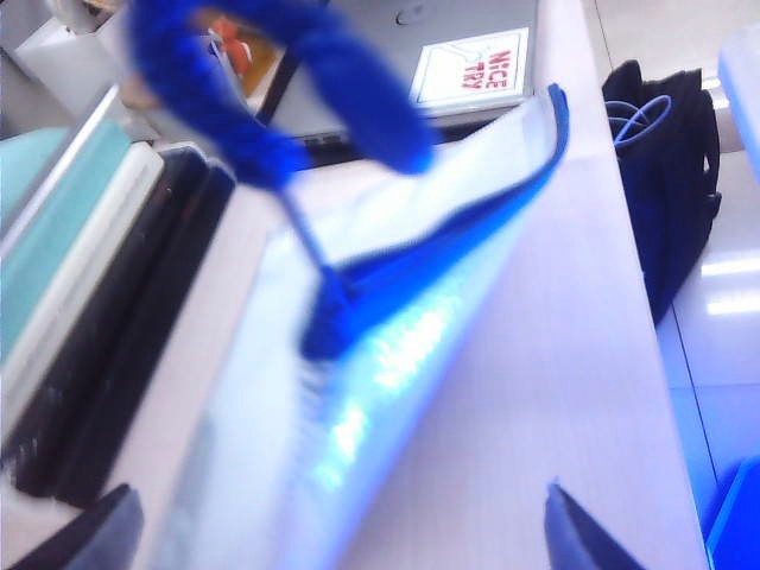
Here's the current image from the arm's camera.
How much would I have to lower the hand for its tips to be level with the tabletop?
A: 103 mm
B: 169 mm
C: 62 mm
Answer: B
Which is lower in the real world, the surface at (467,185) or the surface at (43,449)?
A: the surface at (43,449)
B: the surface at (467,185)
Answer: B
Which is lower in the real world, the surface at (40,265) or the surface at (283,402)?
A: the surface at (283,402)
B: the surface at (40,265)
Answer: A
